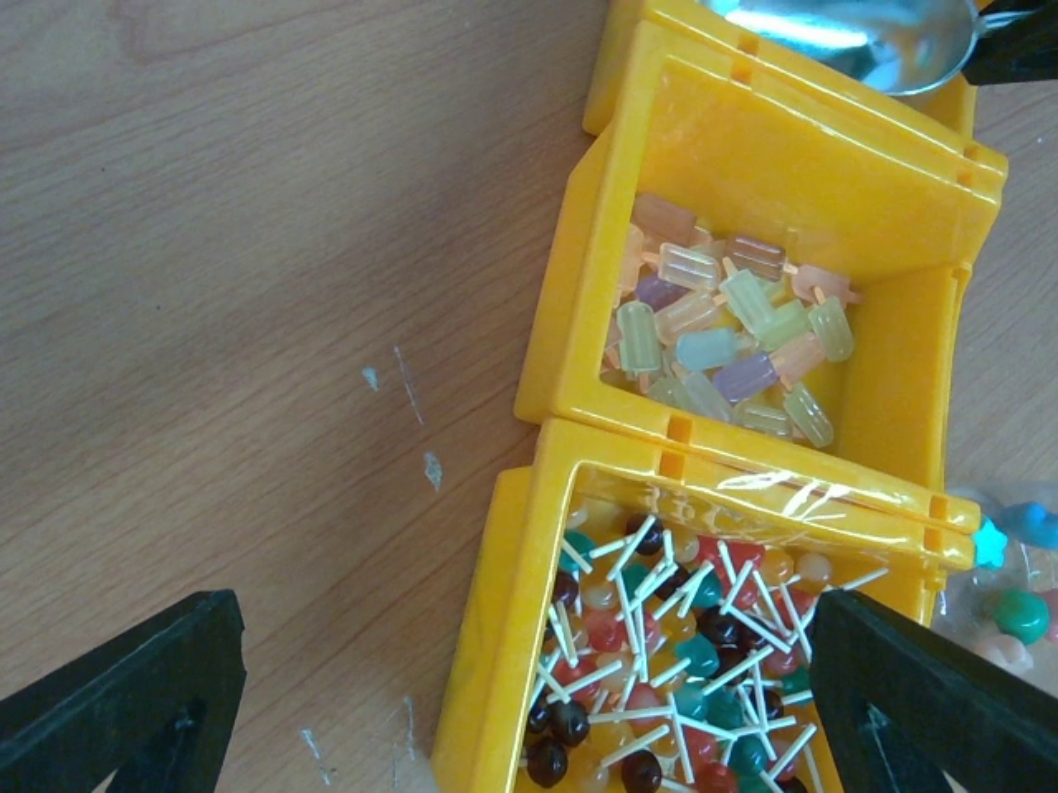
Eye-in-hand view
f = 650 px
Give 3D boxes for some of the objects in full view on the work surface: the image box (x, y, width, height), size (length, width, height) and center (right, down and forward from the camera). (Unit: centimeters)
yellow plastic bin: [516, 23, 491, 496]; [17.0, 12.6, 8.0]; [8.1, -2.9, 23.0] cm

